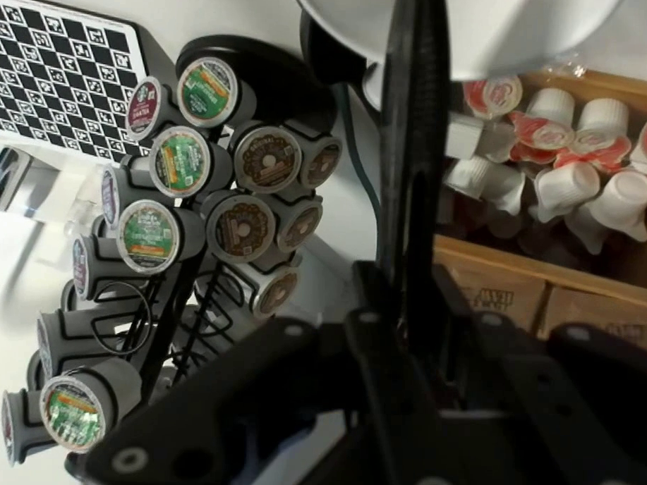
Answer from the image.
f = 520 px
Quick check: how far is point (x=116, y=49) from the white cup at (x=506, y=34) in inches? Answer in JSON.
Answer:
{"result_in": 15.4}
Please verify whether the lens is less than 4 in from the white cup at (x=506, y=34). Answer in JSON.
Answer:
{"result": false}
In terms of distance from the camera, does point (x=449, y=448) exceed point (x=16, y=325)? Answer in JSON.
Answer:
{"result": false}
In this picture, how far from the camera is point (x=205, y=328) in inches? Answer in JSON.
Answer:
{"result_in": 15.4}
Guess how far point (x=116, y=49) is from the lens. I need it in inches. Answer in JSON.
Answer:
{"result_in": 17.6}
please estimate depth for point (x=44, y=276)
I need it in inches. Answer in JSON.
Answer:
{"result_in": 35.7}
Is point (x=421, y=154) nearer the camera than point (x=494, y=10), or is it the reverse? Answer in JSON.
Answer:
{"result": "point (x=421, y=154)"}
